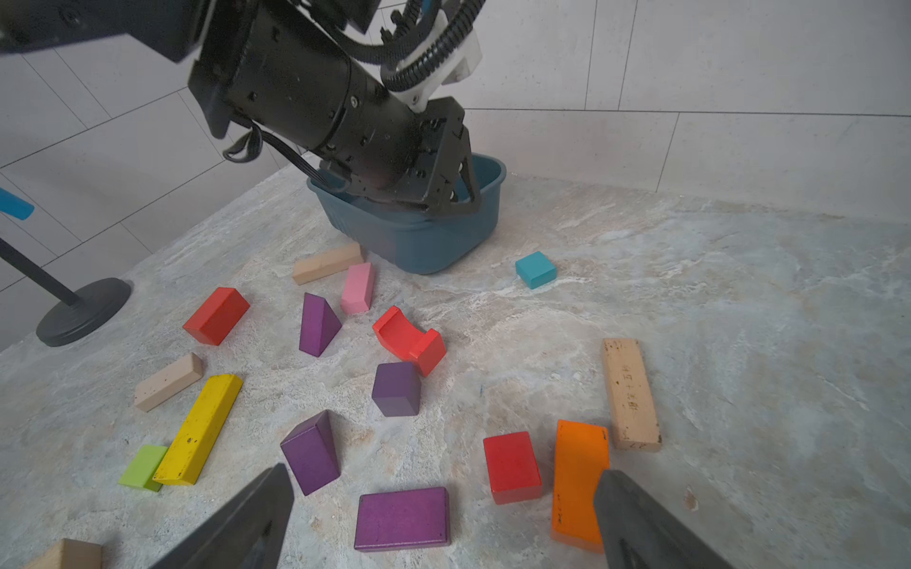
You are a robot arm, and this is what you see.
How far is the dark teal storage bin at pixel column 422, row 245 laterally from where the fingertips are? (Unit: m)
0.023 to the left

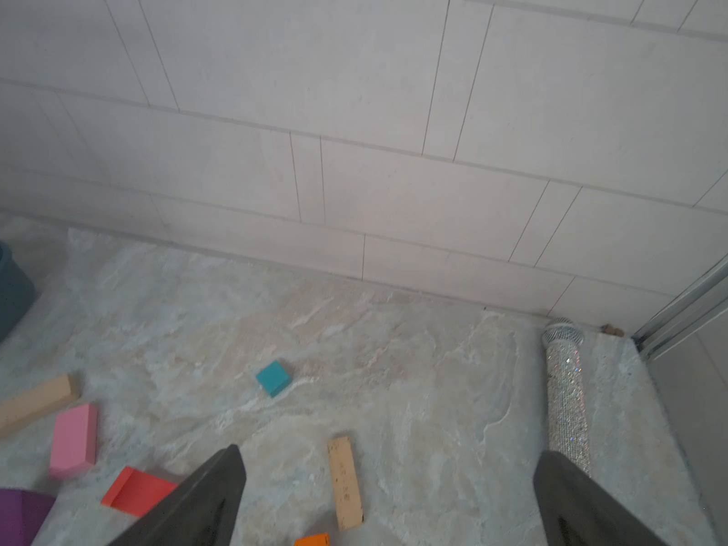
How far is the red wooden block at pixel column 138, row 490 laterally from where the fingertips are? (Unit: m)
0.234 to the left

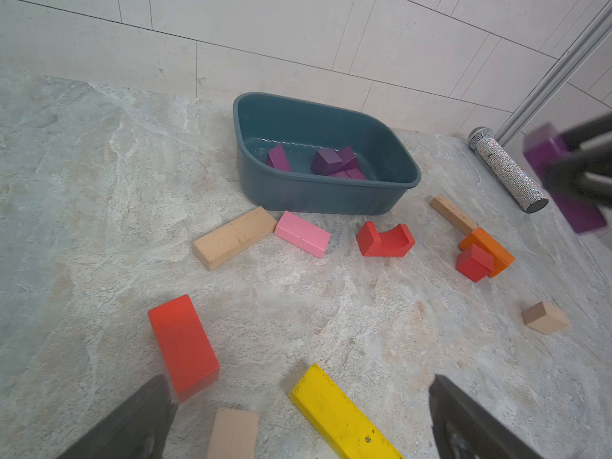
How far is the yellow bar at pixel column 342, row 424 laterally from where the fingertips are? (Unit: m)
0.028 to the right

